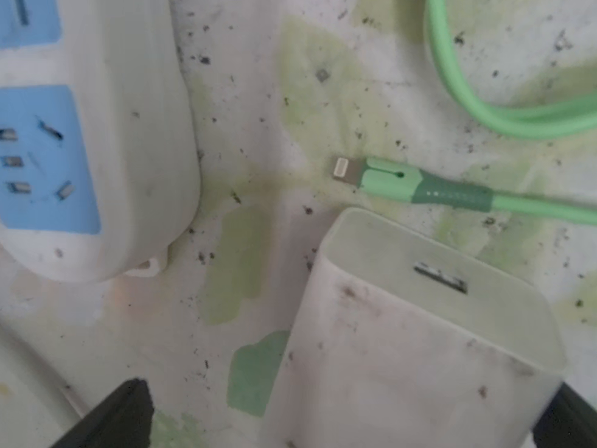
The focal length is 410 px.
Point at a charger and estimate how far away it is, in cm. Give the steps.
Pixel: (405, 370)
Opposite edges: (294, 319), (523, 445)
Span in pixels = √((523 - 294)² + (445 - 319)²) = 261 px
Physical span ≈ 5.2 cm
Distance from the camera = focal length · physical span / span in pixels = 410 · 5.2 / 261 = 8.2 cm
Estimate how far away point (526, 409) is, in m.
0.079
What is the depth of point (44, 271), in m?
0.110
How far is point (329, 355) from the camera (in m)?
0.087
